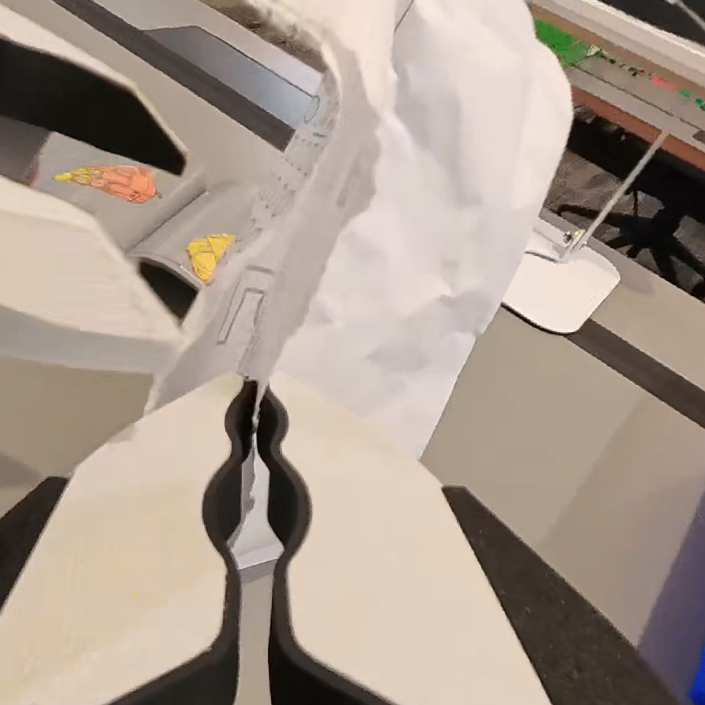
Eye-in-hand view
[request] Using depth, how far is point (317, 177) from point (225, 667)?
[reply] Approximately 7.3 cm.
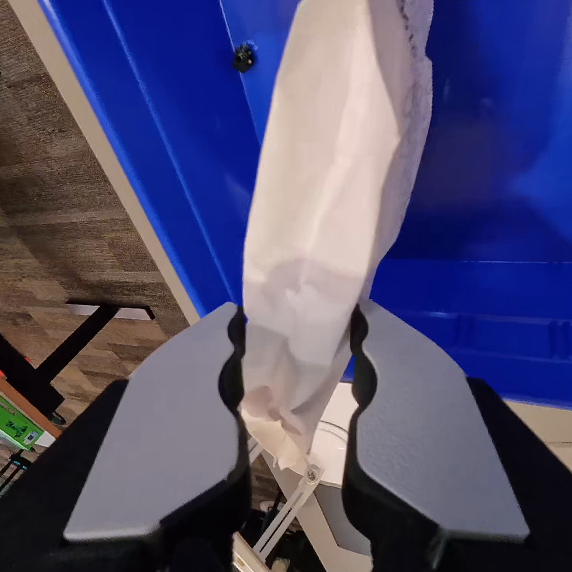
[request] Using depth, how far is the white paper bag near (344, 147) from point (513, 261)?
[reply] Approximately 20.4 cm.
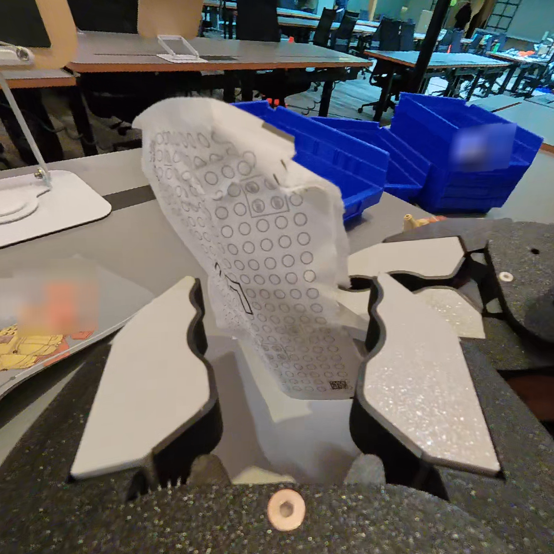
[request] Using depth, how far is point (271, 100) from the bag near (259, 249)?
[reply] Approximately 322.3 cm.
